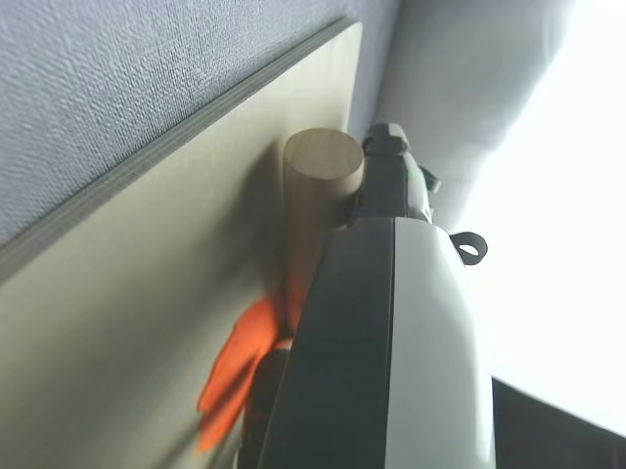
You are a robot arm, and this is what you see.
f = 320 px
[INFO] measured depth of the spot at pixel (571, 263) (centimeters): 30.1
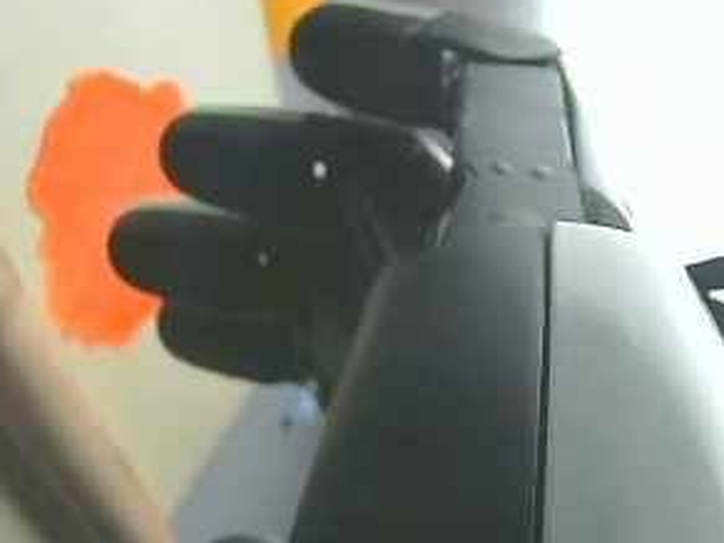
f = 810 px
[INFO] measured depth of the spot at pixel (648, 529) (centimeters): 5.7
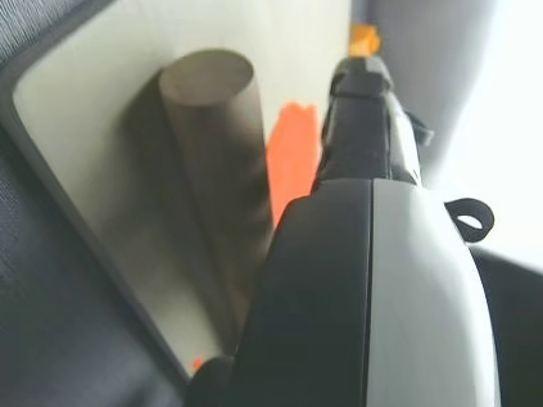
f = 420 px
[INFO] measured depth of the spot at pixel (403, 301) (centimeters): 6.0
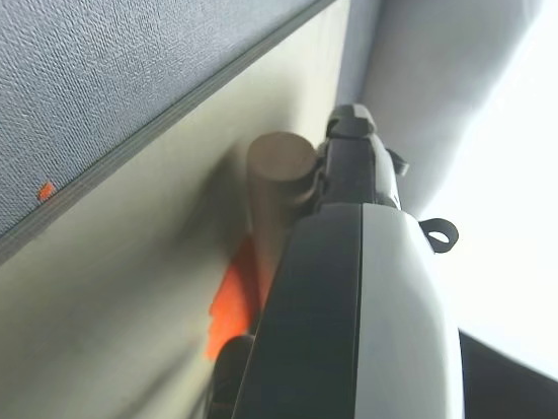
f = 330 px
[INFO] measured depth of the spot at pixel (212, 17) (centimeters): 10.2
